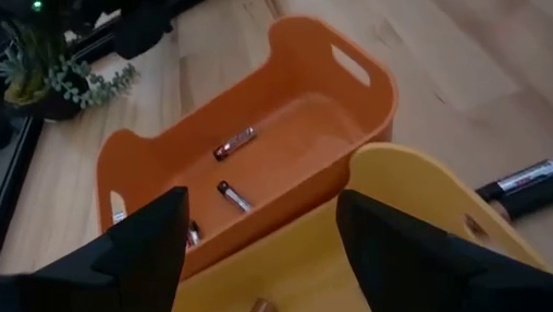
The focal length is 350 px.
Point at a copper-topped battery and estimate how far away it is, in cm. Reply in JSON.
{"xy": [221, 153], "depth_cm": 31.9}
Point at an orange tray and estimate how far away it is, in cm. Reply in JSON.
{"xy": [316, 114], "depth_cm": 30.6}
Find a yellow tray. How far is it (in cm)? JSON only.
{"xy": [291, 270], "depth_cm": 23.0}
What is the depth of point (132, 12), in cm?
41.7
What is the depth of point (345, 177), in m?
0.198
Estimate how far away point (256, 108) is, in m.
0.318
